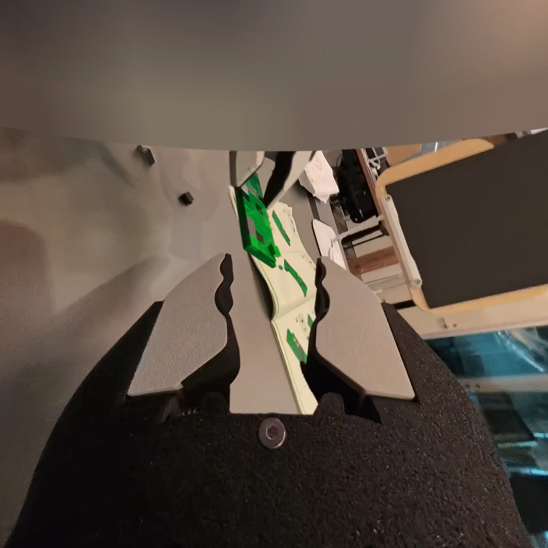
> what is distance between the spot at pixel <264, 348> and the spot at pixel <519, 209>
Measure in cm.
approx. 55.3 cm
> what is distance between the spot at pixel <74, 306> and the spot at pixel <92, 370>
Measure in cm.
approx. 10.7 cm
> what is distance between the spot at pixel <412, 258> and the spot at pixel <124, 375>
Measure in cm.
approx. 53.7 cm
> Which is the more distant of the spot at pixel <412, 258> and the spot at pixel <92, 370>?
the spot at pixel <412, 258>
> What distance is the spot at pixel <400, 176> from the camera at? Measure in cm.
approx. 51.5 cm
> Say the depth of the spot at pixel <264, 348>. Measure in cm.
approx. 27.7 cm
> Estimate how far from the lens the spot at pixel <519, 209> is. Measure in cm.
approx. 44.2 cm
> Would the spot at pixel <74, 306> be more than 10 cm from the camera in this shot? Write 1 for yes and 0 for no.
1
